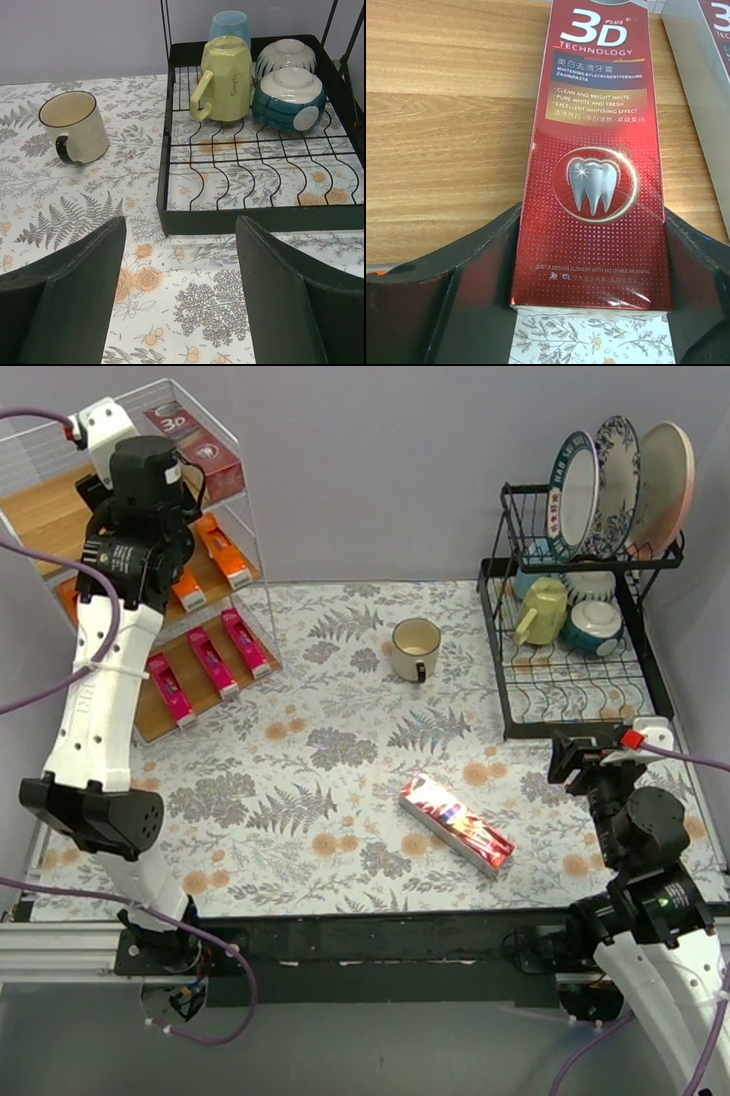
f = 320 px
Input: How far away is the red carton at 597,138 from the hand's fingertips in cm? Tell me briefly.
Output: About 3.6 centimetres straight-line.
